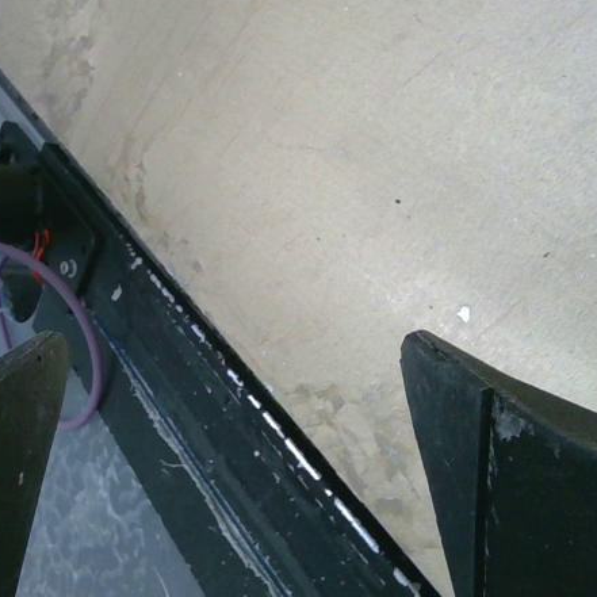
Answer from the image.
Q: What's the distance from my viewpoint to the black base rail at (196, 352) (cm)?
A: 34.1
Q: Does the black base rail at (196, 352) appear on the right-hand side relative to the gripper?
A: nope
